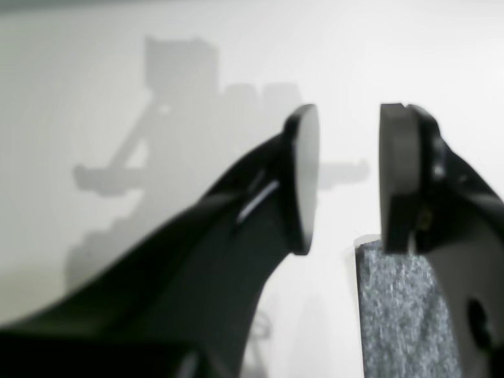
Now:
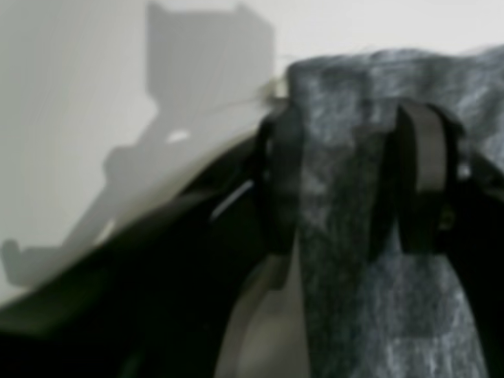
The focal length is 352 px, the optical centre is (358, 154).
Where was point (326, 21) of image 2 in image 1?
[373, 213]
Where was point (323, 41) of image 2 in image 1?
[372, 224]
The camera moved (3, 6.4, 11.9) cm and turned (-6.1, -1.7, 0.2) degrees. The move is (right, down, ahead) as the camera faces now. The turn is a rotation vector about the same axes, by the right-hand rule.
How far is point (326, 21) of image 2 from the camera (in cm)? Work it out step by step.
Same point in image 1: (373, 213)
Lens distortion: small
With the camera's turn undone = (373, 213) rotated by (6.1, 1.7, -0.2) degrees = (383, 175)
Parallax in y = 175 − 21 = 154 px
Pixels from centre = 175 − 154 = 21 px
Depth = (focal length × move down − pixels from centre × move ahead) / parallax = (352 × 6.4 − 21 × 11.9) / 154 = (2252.8 − 249.9) / 154 = 2002.9 / 154 = 13.0 cm
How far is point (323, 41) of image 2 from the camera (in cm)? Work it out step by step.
Same point in image 1: (372, 224)
Lens distortion: small
With the camera's turn undone = (372, 224) rotated by (6.1, 1.7, -0.2) degrees = (382, 186)
Parallax in y = 186 − 41 = 145 px
Pixels from centre = 186 − 154 = 32 px
Depth = (focal length × move down − pixels from centre × move ahead) / parallax = (352 × 6.4 − 32 × 11.9) / 145 = (2252.8 − 380.8) / 145 = 1872 / 145 = 12.9 cm
